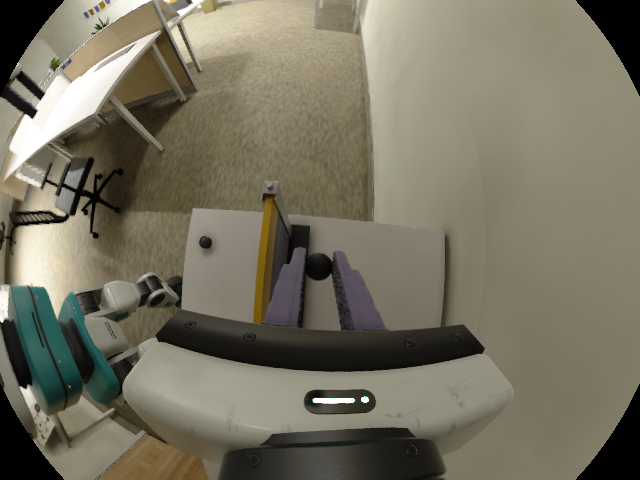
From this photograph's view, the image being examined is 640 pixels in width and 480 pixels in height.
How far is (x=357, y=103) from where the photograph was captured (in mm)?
1397

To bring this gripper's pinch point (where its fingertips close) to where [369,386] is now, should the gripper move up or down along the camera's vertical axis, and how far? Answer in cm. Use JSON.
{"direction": "down", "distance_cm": 2.1}

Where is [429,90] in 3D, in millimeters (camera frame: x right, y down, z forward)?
(368, -502, 518)

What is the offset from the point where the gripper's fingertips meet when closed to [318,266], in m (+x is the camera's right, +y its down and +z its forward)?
(0.000, 0.005, -0.010)

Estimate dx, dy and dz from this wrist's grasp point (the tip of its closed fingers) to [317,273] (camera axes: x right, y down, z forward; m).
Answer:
(-0.001, 0.011, -0.011)

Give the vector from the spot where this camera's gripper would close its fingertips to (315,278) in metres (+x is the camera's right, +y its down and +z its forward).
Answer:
(-0.003, 0.016, -0.010)

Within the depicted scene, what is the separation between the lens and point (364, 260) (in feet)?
1.46

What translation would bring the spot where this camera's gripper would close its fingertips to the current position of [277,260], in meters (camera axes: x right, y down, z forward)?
(-0.056, 0.007, 0.071)

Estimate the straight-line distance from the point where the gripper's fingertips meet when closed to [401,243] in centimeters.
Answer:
31.1

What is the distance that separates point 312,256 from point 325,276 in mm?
23

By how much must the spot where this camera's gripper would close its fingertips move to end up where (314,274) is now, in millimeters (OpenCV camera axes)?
(-4, 12, -11)

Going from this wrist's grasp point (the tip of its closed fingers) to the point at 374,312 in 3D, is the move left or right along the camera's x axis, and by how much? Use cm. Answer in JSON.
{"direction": "right", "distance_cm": 3.0}

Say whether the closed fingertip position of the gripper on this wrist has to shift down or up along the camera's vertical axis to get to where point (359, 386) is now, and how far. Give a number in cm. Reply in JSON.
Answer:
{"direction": "down", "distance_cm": 2.1}

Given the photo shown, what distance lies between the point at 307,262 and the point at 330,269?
0.90 inches

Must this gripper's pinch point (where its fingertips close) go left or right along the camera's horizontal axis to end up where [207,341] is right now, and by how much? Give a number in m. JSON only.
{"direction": "left", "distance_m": 0.037}

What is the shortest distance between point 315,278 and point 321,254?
0.93 inches

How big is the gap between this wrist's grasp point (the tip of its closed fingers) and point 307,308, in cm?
24.6

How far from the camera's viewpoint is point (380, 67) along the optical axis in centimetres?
101.6

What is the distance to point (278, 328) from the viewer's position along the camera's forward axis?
7.3 cm

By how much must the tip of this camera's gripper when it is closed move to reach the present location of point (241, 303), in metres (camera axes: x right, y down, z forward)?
(-0.165, 0.114, 0.205)
